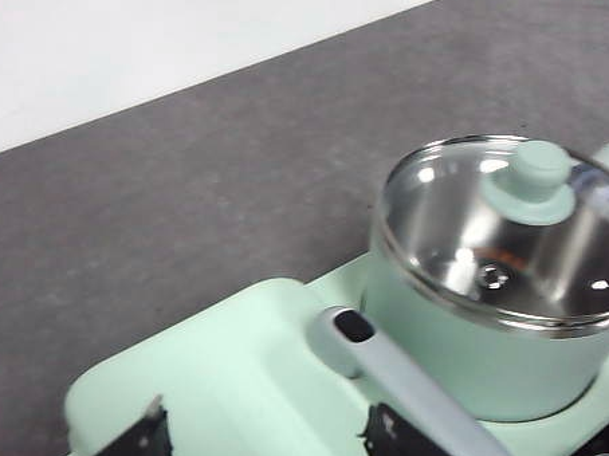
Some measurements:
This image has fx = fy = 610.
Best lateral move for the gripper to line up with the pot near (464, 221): right.
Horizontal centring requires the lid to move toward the left.
